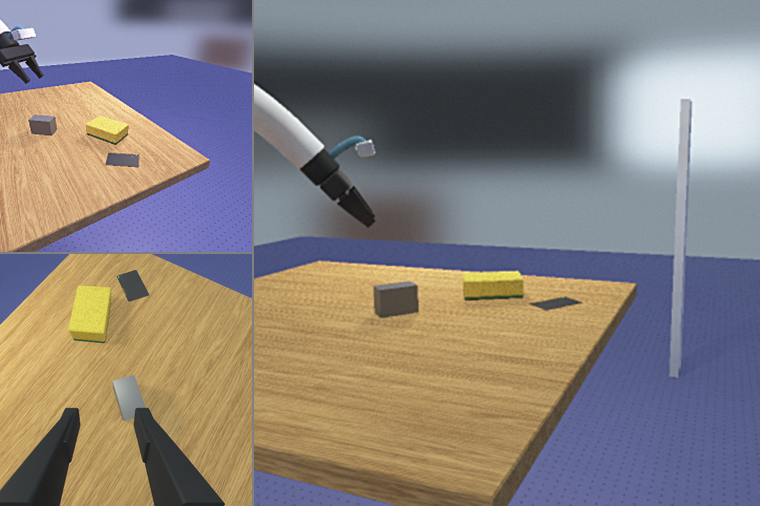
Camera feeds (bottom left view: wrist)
The forward distance from the fingertips along the approach axis to the sponge at <91, 314> is 22.6 centimeters.
Measured along the approach axis, the fingertips are short of the block at <127, 396> by 10.5 centimeters.
The horizontal and vertical correction to target the sponge at <91, 314> is 3.3 centimeters to the left and 8.1 centimeters up.
